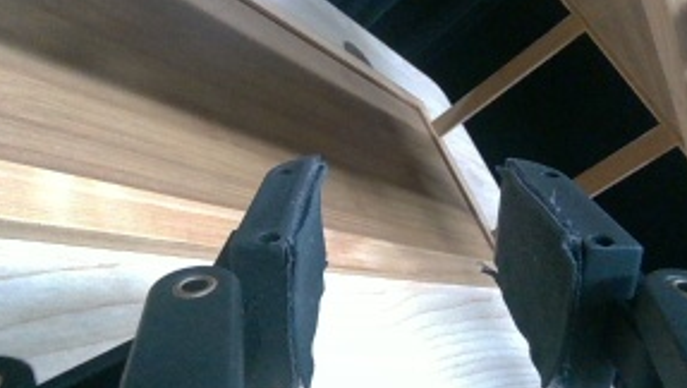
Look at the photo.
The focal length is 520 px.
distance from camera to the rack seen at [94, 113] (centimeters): 19.7
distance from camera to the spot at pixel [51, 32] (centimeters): 20.4
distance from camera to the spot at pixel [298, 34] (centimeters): 41.2
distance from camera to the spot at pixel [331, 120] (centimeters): 36.7
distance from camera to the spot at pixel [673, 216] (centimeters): 111.7
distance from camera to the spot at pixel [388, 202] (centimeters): 36.2
